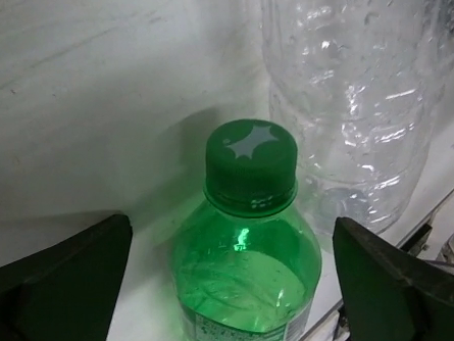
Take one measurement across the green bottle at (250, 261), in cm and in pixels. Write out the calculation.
Actual size ≈ 5.8 cm
Edge pixels: (172, 272), (319, 253)
Size in pixels = sqrt((319 - 172)^2 + (272 - 253)^2) = 148 px
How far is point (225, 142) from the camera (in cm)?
12.5
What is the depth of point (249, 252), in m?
0.141
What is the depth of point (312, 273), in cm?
15.5
